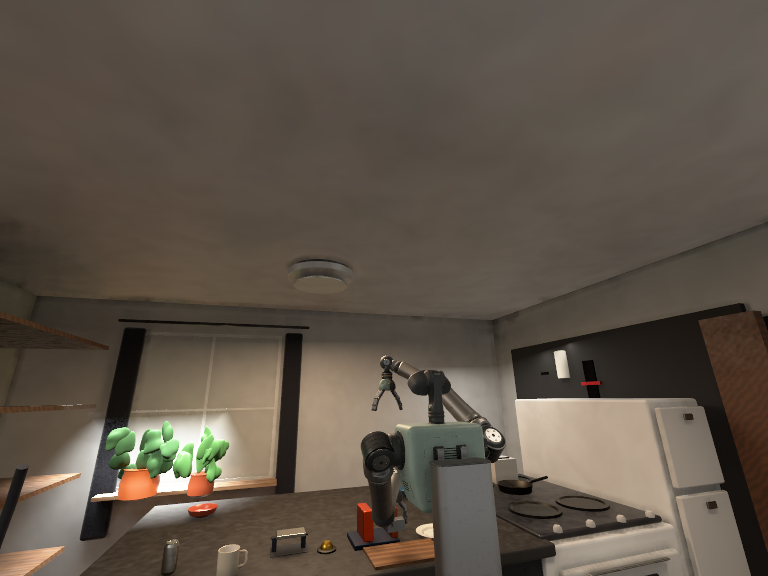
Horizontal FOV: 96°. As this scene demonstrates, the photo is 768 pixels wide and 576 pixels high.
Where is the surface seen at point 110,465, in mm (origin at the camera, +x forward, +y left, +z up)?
(2904, 2309, -1498)

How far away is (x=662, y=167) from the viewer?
1663mm

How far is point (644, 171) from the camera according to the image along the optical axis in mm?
1690

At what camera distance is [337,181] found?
5.656 feet

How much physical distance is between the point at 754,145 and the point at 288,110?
2015 mm

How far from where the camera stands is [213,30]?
1009 mm

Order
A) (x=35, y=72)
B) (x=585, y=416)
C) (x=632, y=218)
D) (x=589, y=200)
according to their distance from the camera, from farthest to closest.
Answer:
(x=585, y=416)
(x=632, y=218)
(x=589, y=200)
(x=35, y=72)

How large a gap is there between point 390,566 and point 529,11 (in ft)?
6.996

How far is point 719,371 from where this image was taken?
227.9 cm

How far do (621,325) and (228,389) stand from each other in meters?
3.951

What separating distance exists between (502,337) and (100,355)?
4.663 m

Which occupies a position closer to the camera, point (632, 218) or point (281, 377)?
point (632, 218)

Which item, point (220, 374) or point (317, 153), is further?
point (220, 374)

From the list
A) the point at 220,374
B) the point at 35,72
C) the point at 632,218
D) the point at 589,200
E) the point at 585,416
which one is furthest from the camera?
the point at 220,374

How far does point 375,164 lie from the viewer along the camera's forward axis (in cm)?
160.3

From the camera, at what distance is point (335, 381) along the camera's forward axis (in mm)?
4082

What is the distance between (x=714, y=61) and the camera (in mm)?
1132

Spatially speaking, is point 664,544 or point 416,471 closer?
point 416,471

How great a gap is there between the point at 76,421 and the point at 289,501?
7.714ft

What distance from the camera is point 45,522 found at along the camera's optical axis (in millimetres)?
3002

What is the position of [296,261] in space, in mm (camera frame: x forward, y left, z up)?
(2721, 692, 210)

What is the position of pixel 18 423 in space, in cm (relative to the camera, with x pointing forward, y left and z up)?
(313.9, 333.5, -123.6)

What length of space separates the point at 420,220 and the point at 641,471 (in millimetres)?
2158
